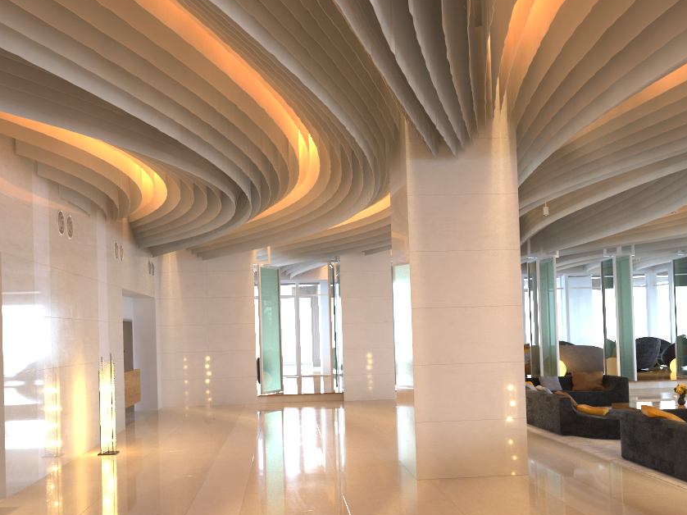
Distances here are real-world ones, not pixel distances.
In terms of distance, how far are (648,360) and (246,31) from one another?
20.0 m

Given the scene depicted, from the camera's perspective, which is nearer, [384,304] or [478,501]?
[478,501]

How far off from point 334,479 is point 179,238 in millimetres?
7195

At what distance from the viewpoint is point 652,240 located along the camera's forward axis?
657 inches

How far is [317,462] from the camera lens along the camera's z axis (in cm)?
901

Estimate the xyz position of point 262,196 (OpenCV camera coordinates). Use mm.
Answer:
(-1310, -982, 11904)

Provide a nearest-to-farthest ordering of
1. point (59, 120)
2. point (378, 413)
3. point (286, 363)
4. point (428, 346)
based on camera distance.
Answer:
point (59, 120), point (428, 346), point (378, 413), point (286, 363)

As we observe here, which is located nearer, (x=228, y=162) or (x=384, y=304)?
(x=228, y=162)

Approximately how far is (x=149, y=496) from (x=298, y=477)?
167 centimetres

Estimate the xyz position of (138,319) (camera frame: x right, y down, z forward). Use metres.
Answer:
(-4.75, 1.44, 16.80)

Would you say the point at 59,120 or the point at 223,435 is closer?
the point at 59,120

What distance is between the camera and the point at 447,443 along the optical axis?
785 cm

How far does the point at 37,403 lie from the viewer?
8.54 meters

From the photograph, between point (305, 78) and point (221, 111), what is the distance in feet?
5.57

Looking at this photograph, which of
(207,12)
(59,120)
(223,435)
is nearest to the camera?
(207,12)

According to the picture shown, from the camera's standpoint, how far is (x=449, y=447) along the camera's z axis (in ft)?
25.7

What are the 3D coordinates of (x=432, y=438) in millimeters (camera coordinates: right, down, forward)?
(975, 1978, 7837)

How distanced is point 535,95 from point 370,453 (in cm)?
499

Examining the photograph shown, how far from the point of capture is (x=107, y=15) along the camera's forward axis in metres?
5.21

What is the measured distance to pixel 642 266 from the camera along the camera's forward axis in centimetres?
2444

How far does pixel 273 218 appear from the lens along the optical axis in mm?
14011

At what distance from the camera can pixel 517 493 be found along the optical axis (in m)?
6.99

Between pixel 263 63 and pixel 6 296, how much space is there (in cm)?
405
